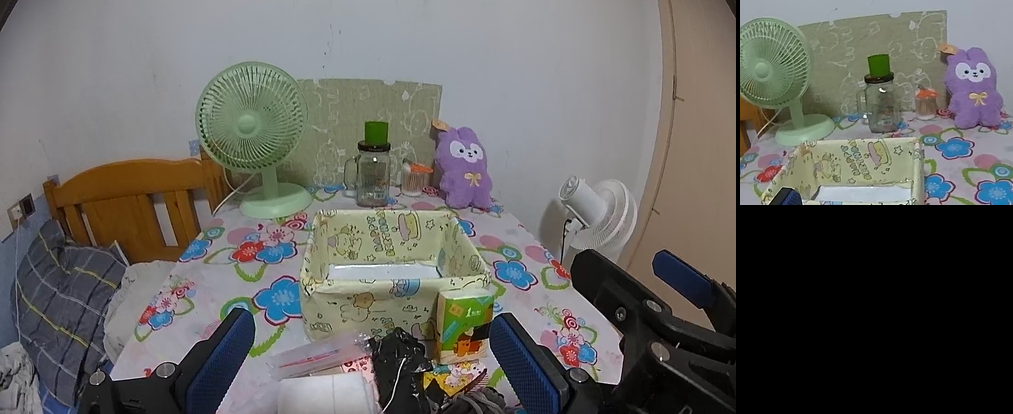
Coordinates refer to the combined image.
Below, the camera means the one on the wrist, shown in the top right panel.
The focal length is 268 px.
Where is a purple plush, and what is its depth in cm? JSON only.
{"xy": [974, 88], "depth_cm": 63.3}
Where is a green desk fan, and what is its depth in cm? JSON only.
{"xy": [770, 75], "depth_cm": 52.0}
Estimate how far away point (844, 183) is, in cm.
43.5
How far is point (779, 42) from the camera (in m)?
0.50
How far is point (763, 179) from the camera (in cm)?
49.3
